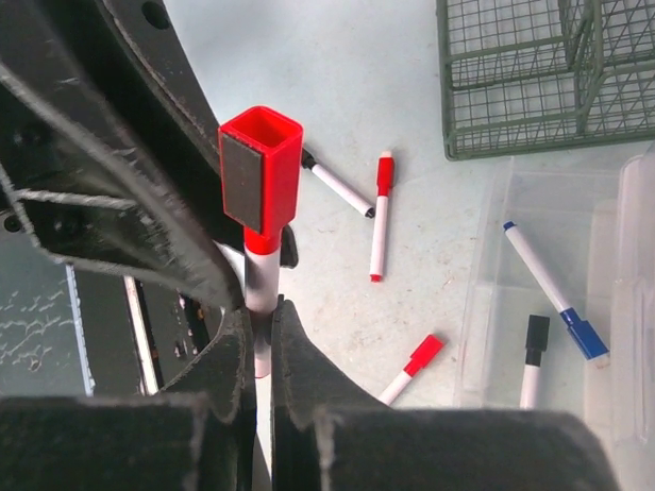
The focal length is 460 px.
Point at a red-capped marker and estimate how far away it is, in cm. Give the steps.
Pixel: (386, 162)
Opposite edges: (375, 282), (387, 151)
Size in pixels = √((387 - 375)² + (282 - 151)²) = 132 px
Actual size ≈ 11.2 cm
Depth = focal length · actual size / size in pixels = 460 · 11.2 / 132 = 39.0 cm
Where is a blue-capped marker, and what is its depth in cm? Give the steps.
Pixel: (592, 348)
Opposite edges: (506, 223), (604, 364)
Size in pixels = √((604 - 506)² + (364 - 223)²) = 172 px
Actual size ≈ 11.2 cm
Depth = focal length · actual size / size in pixels = 460 · 11.2 / 172 = 30.0 cm
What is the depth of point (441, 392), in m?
0.333
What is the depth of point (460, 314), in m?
0.342
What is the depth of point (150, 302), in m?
0.453
